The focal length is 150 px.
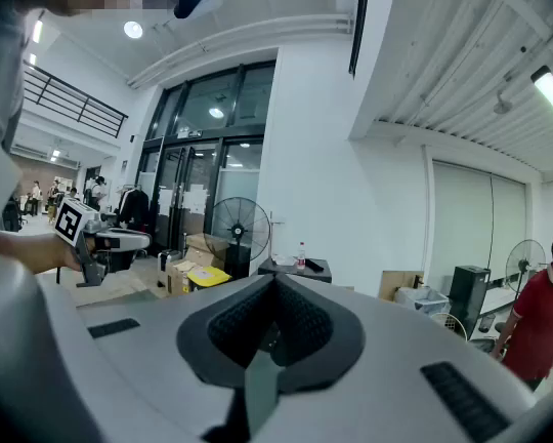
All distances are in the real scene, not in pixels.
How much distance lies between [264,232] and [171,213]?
2.072 m

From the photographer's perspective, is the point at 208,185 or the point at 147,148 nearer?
the point at 208,185

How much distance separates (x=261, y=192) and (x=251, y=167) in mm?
697

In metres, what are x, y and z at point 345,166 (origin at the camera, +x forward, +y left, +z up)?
(1.767, -0.868, 0.670)

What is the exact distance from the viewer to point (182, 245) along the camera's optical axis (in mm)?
2772

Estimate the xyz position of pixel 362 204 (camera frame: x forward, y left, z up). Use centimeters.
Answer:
(174.3, -103.9, 18.7)

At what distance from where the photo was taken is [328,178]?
182.6 centimetres

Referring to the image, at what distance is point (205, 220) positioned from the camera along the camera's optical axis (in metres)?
2.599

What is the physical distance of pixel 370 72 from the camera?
0.757 meters

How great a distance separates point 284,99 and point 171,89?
12.755 feet

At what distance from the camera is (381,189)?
167.4cm

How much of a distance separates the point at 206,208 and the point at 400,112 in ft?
10.526

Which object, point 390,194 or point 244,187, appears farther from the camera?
point 244,187

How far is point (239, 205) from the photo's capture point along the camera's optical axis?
192.2cm

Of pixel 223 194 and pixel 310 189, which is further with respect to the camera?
pixel 223 194

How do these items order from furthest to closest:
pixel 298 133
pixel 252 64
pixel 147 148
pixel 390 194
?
1. pixel 147 148
2. pixel 252 64
3. pixel 298 133
4. pixel 390 194

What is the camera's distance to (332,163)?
1.806m

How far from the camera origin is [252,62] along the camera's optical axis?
7.678ft

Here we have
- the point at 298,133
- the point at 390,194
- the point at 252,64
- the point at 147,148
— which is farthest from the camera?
the point at 147,148

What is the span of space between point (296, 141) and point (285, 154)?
241mm

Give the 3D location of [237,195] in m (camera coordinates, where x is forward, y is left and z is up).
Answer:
(2.494, 0.652, 0.424)

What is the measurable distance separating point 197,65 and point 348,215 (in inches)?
180.97

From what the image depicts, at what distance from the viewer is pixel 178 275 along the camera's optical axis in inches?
65.92
